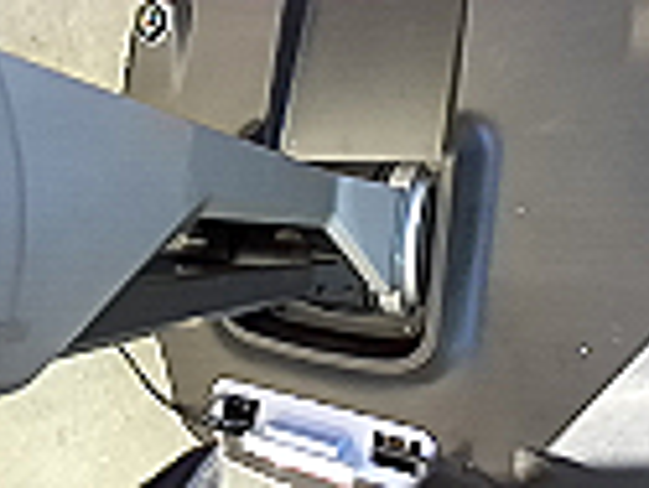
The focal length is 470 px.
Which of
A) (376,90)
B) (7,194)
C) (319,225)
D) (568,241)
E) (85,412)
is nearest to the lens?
(7,194)

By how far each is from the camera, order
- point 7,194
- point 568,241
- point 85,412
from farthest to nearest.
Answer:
point 85,412
point 568,241
point 7,194

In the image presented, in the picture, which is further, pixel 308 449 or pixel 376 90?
pixel 376 90

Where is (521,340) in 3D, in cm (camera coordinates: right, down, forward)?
(15.1, 7.4, 36.8)

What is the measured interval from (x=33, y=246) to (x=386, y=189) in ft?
0.841

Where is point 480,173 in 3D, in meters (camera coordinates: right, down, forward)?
(0.126, -0.057, 0.387)

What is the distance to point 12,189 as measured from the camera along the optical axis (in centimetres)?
9.8

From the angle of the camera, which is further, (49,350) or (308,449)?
(308,449)

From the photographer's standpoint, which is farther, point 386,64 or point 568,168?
point 386,64

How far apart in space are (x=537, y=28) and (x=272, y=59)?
25.6 cm

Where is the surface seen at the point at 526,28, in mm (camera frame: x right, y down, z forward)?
(167, -179, 395)

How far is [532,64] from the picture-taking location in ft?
1.281

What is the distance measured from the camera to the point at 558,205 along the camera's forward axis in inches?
14.62

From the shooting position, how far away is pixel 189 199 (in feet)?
0.519

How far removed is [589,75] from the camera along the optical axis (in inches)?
14.79

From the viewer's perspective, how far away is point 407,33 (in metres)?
0.482

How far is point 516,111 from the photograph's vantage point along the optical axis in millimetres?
390

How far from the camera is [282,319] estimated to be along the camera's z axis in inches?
19.29

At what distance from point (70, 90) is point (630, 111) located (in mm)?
390

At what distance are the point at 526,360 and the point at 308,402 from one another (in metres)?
0.194

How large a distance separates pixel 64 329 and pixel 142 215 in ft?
0.128

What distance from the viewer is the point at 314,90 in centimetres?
51.4

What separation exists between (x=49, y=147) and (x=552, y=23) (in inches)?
16.00
